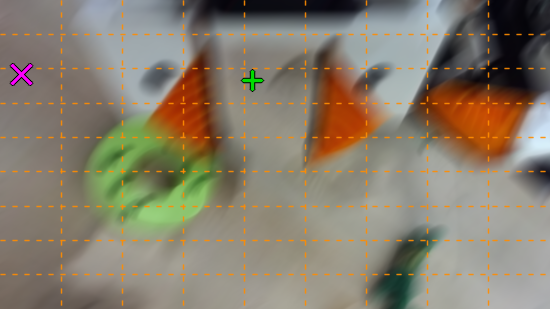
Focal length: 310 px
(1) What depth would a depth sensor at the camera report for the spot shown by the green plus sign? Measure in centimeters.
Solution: 32.9
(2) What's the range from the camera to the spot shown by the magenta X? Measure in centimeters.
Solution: 23.7
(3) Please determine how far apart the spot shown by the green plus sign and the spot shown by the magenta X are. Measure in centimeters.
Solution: 19.3
